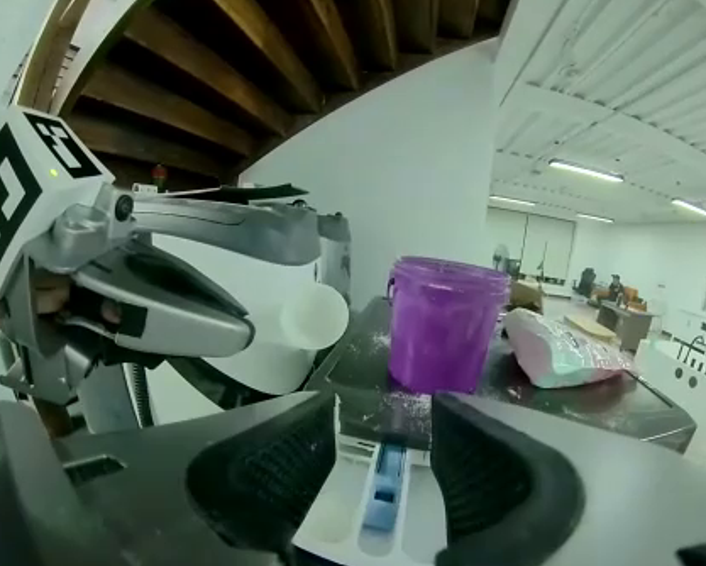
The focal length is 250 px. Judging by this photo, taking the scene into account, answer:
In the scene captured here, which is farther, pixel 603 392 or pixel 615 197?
pixel 615 197

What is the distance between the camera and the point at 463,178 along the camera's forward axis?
1488mm

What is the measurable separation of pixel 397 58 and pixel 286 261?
159.9 centimetres

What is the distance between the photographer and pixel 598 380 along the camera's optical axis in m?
0.305

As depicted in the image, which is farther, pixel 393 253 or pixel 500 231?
pixel 500 231

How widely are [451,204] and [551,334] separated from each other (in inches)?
54.77

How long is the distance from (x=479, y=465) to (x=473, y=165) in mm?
1774

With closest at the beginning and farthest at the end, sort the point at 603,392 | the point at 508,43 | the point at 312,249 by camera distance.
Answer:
the point at 603,392, the point at 312,249, the point at 508,43

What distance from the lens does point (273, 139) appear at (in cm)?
159.7

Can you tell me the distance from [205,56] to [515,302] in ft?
5.941

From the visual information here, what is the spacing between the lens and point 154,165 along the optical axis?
1186 mm

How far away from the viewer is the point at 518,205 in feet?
12.406

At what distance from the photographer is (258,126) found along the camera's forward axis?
4.643ft

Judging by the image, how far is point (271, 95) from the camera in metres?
1.285

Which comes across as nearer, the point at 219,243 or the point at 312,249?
the point at 219,243

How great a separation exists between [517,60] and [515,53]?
0.082m

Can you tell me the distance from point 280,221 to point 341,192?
1.206 m

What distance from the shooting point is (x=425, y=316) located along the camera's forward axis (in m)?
0.294

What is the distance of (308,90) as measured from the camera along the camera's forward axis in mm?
1291

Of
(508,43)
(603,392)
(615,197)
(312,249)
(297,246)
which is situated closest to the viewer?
(603,392)

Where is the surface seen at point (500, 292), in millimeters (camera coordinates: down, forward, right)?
(13, 275, 174)

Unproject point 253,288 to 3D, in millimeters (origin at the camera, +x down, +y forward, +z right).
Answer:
(12, 467, -186)

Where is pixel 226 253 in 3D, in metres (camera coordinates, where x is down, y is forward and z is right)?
(-0.050, 0.432, -0.224)
